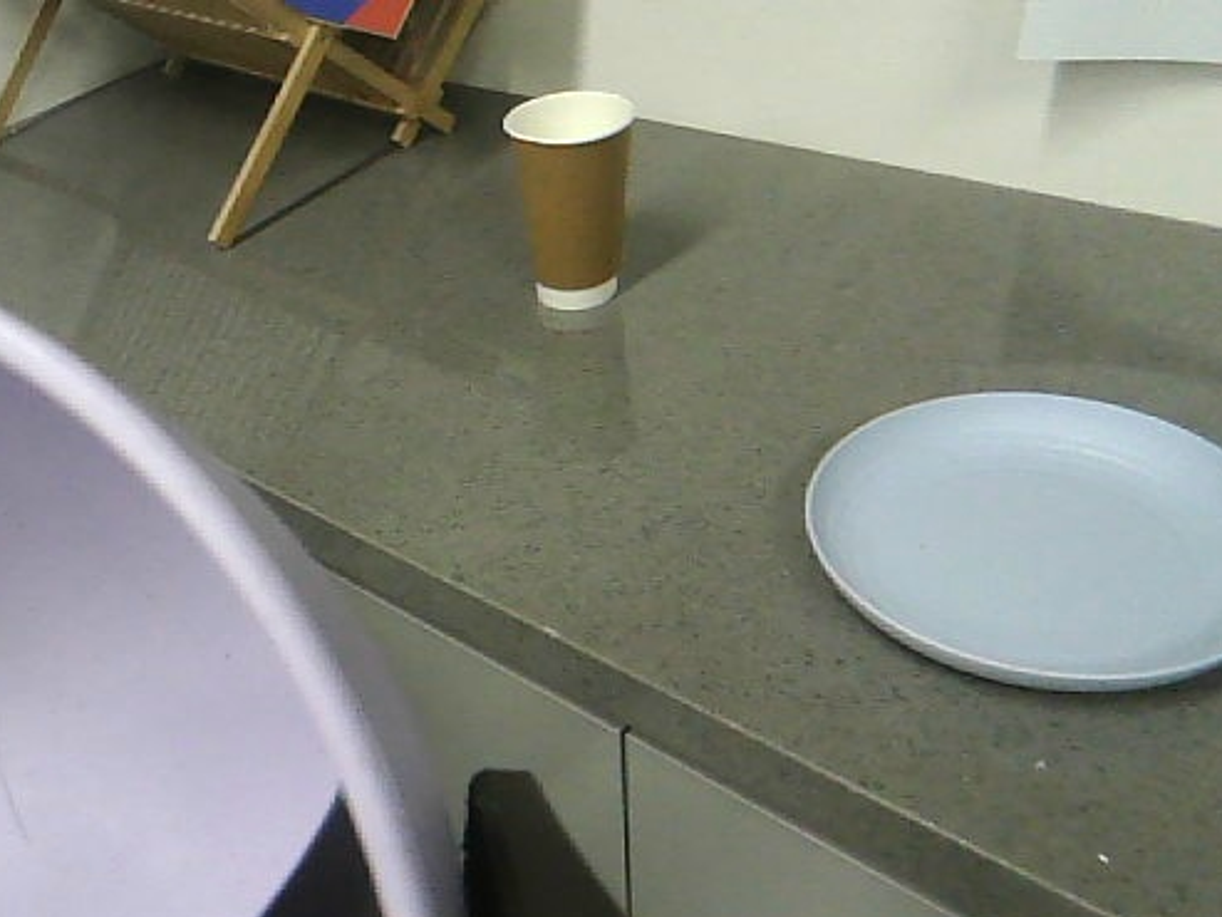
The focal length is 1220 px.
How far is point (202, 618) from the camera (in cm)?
14.3
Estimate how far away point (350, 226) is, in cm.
106.4
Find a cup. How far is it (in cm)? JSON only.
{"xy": [573, 135], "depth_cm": 88.2}
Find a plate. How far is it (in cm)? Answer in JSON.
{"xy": [1042, 539], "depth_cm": 64.3}
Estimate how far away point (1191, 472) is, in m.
0.65
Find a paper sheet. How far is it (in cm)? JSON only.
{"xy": [1047, 43], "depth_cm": 83.4}
